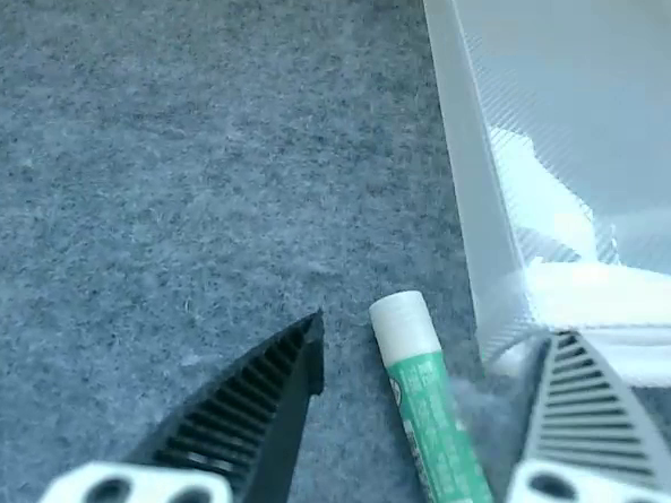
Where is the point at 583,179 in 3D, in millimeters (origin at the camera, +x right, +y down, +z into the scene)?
(94, -28, 195)

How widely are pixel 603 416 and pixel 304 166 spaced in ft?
0.517

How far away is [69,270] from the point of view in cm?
20.3

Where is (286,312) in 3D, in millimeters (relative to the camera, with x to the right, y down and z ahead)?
(-18, 23, 192)

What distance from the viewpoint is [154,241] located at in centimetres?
20.6

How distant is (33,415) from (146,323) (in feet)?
0.157

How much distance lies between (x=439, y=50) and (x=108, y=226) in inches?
6.51

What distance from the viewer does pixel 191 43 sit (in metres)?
0.245

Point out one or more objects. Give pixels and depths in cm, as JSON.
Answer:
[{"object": "glue stick", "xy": [424, 425], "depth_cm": 16.5}]

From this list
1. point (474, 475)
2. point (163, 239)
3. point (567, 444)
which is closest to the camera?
point (567, 444)

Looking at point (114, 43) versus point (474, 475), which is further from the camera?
point (114, 43)

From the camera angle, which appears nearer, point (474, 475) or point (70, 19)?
point (474, 475)

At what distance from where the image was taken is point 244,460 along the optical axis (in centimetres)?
8.6

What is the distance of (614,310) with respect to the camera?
0.121 meters

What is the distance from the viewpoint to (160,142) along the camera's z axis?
8.84 inches

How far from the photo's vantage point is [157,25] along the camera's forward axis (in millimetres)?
250

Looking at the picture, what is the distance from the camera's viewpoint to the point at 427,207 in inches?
8.12

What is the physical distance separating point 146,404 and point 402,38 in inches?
7.52
